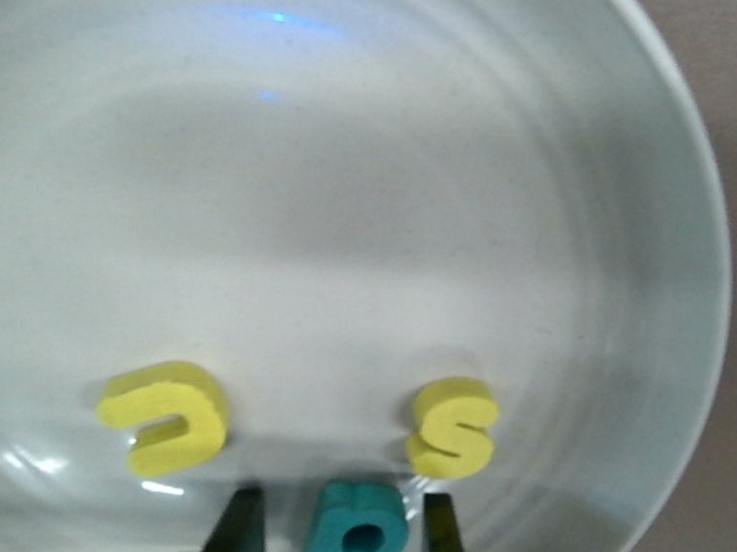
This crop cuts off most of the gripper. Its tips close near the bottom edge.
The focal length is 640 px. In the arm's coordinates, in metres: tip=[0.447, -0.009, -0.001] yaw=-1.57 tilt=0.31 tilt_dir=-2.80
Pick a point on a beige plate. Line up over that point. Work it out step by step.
Beige plate: pixel (672, 197)
Where the gripper would land: (345, 529)
Error right in the image ≈ 0.063 m
Error up in the image ≈ 0.090 m
Image right, in the arm's axes = (cos(yaw), sin(yaw)) = (cos(-1.57), sin(-1.57)) = (0.001, -1.000)
Image up, in the arm's axes = (-sin(yaw), cos(yaw)) = (1.000, 0.001)
Move = error right * image right + error up * image up = 0.063 * (0.001, -1.000) + 0.090 * (1.000, 0.001) = (0.090, -0.063) m
Goal = tip + move = (0.447, -0.009) + (0.090, -0.063) = (0.537, -0.072) m
Length of the move = sqrt(0.090^2 + (-0.063)^2) = 0.110 m
Lined up to begin with (within 0.02 m)? 0.110 >= 0.02, so no
